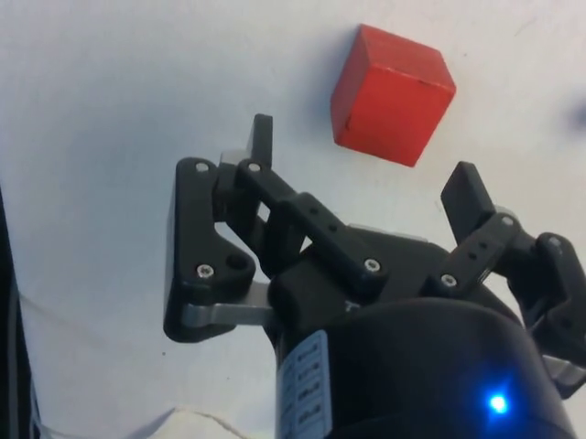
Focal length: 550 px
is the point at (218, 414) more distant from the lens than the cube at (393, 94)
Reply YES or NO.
YES
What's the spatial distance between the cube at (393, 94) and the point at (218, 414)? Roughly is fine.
The segment joining the cube at (393, 94) and the point at (218, 414) has a length of 16 inches.
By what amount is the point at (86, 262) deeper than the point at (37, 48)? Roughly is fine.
Along the optical axis, the point at (86, 262) is offset behind the point at (37, 48) by 4 inches.
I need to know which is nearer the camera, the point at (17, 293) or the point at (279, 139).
Of the point at (17, 293) and the point at (279, 139), nearest the camera position is the point at (279, 139).
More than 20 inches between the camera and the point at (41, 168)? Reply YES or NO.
NO
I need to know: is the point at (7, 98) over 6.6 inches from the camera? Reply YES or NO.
YES
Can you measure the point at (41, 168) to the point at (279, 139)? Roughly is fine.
As the crow flies, the point at (41, 168) to the point at (279, 139) is 6 inches.
